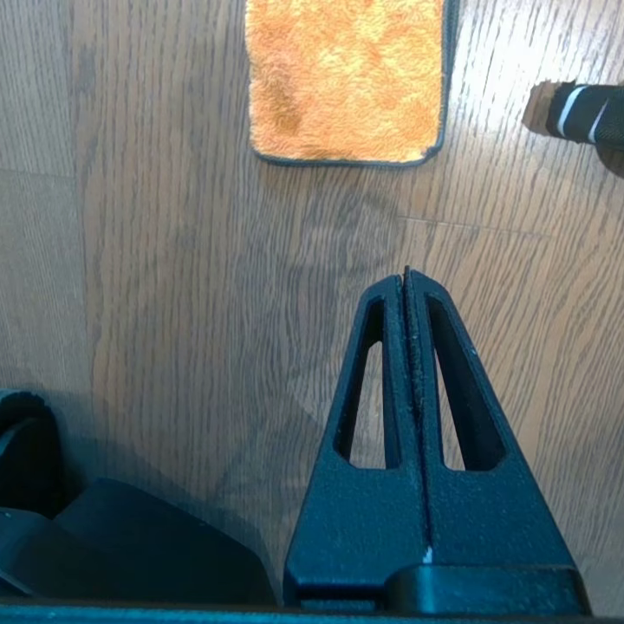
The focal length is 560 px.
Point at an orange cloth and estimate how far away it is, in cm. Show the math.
Position in the image: (346, 87)
Endpoints: (250, 81), (441, 81)
Span in the image = 441 - 250 = 191 px
Actual span ≈ 13.4 cm
Depth = focal length * actual span / span in the image = 560 * 13.4 / 191 = 39.3 cm
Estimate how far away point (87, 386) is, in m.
0.502
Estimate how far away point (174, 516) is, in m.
0.500
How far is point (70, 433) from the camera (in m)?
0.522
